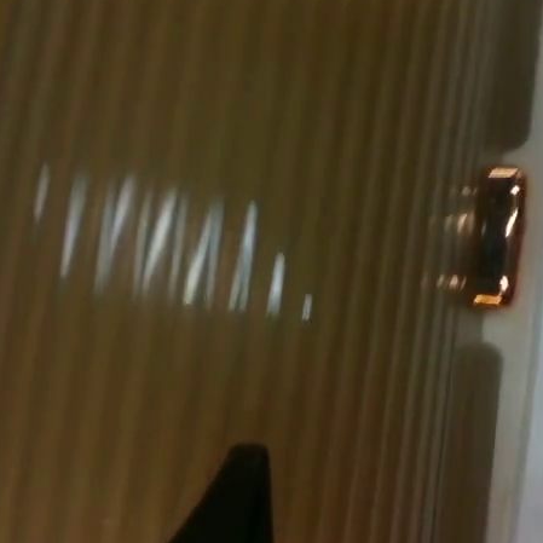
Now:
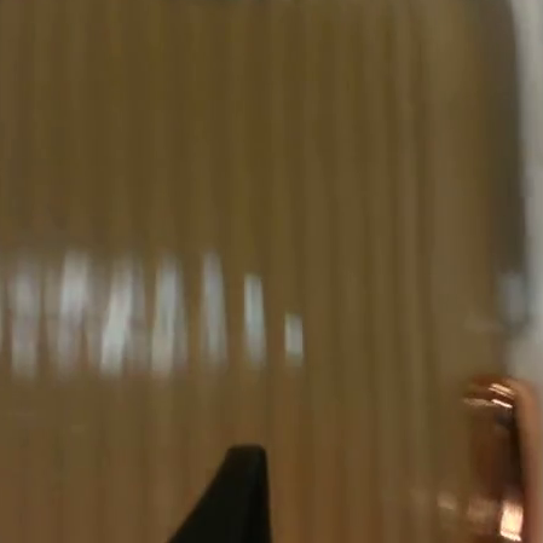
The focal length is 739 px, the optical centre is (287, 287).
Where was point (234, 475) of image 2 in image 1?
on the gripper
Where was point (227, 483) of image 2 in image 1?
on the gripper
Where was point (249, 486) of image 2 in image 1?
on the gripper
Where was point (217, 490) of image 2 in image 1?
on the gripper
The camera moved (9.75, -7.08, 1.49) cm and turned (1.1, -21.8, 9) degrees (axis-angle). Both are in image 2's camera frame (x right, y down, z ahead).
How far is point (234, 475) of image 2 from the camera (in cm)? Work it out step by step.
In image 1: it moves with the camera, so can't triangulate
Estimated depth ~ 10.4 cm
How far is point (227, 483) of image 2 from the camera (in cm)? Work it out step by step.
In image 1: it moves with the camera, so can't triangulate
Estimated depth ~ 10.2 cm
